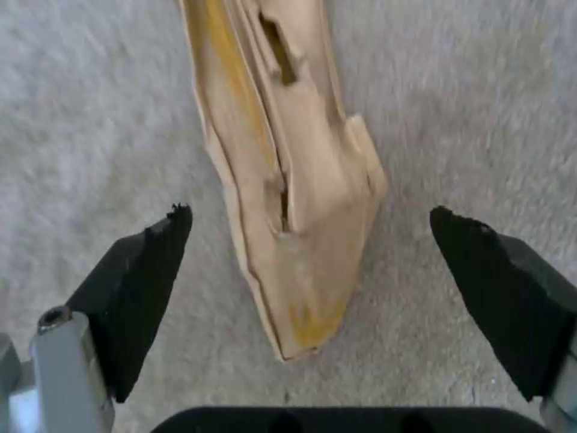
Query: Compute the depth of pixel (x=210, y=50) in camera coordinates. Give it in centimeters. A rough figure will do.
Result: 14cm
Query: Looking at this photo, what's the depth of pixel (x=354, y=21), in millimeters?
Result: 162mm
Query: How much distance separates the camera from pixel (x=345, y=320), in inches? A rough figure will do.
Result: 6in
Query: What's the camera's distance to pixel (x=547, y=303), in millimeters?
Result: 72mm
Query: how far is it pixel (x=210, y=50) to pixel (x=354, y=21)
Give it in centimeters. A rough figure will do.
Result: 8cm
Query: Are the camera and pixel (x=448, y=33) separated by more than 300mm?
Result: no
